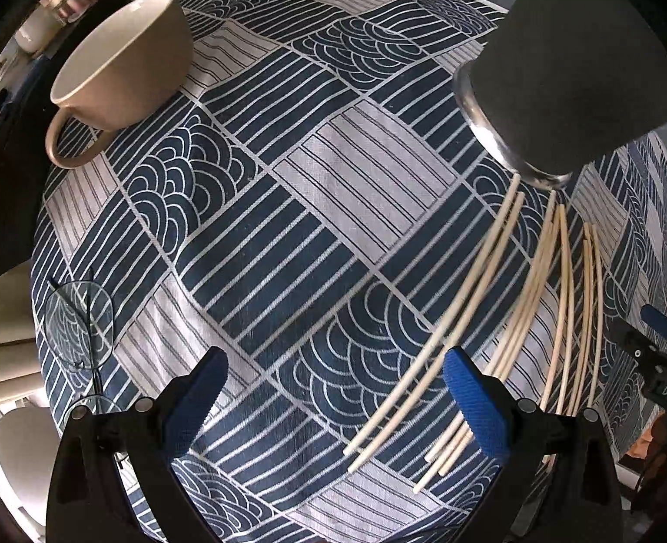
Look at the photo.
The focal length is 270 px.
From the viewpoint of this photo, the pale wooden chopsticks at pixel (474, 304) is 12.8 centimetres away.
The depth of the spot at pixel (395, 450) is 12.2 centimetres.
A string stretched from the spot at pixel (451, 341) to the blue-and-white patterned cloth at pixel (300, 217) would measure 10.0 centimetres.
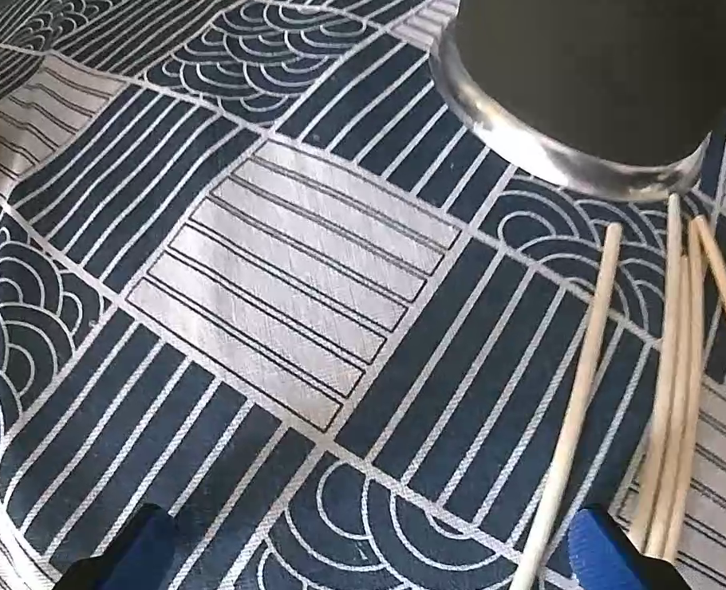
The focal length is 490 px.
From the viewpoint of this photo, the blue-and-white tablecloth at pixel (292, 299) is 13.4 centimetres away.
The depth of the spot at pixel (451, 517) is 10.9 centimetres.
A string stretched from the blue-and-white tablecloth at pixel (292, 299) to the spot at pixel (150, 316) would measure 4.2 centimetres.
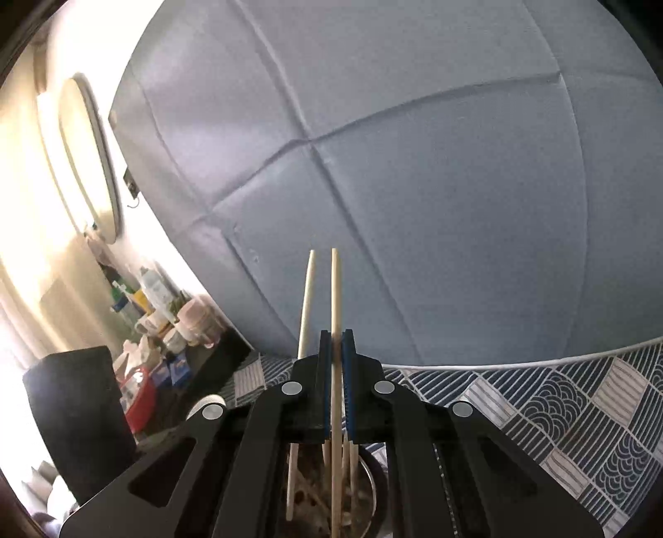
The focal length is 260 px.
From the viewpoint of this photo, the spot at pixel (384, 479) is 10.9 centimetres away.
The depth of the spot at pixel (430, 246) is 20.7 centimetres.
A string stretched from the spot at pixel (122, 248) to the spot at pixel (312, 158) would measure 79.9 centimetres.
